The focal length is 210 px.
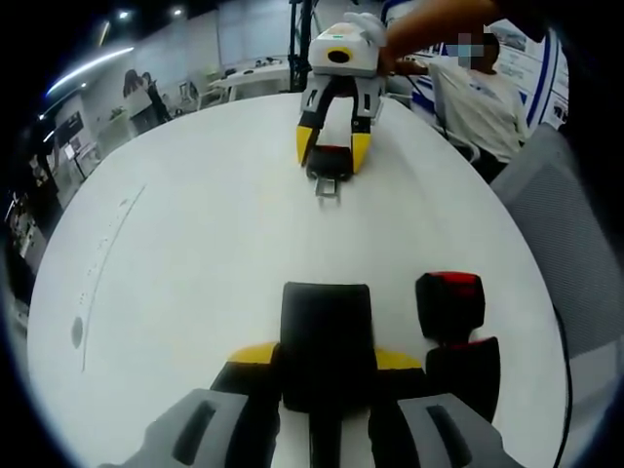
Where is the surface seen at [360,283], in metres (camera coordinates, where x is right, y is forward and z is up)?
(0.030, 0.154, -0.024)

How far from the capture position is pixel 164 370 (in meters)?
0.101

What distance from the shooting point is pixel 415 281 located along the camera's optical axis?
0.155m

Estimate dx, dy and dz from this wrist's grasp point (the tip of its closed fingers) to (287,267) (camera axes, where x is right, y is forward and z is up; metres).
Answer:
(-0.029, 0.044, 0.046)

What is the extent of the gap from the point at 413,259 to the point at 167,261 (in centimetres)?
22.7

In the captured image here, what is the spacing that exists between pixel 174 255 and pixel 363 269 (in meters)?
0.173

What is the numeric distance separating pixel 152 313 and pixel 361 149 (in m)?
0.272

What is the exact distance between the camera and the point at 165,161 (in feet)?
0.912

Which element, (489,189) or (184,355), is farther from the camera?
(489,189)

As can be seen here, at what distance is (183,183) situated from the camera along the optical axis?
228 mm

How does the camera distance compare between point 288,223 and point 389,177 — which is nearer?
point 288,223

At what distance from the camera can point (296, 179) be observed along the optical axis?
0.226 meters

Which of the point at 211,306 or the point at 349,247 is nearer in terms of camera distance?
the point at 211,306

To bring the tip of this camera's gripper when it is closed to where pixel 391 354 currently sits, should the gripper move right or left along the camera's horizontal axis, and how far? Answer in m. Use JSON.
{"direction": "right", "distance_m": 0.033}

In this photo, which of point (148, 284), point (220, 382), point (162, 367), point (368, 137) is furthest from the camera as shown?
point (368, 137)

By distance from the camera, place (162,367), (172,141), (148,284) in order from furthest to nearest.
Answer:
(172,141), (148,284), (162,367)

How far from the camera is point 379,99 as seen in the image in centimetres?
19.7

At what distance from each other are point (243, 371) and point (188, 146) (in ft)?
1.353

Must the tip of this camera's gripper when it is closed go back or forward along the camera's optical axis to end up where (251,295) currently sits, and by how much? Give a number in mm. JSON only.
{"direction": "forward", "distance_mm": 28}

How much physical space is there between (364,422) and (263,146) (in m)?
0.346

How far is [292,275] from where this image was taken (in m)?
0.155

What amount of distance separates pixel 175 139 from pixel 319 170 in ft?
1.335

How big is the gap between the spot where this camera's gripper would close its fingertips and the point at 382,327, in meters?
0.044

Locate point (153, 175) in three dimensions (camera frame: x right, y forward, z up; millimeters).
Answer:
(-287, 250, 130)

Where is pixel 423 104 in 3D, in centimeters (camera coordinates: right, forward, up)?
(84.4, 121.3, 120.1)

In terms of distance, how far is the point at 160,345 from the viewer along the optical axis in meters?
0.112

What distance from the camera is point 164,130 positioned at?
1.384 feet
